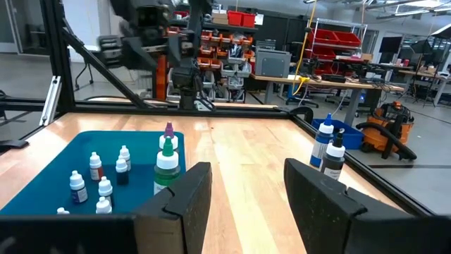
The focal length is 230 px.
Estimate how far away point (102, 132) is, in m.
0.417
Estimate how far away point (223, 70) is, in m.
2.268
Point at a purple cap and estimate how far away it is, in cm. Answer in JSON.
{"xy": [170, 130], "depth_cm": 33.9}
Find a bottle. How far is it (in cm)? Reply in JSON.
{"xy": [166, 168], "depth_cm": 29.1}
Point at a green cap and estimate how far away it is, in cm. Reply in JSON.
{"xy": [168, 148], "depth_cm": 29.3}
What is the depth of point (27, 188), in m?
0.256
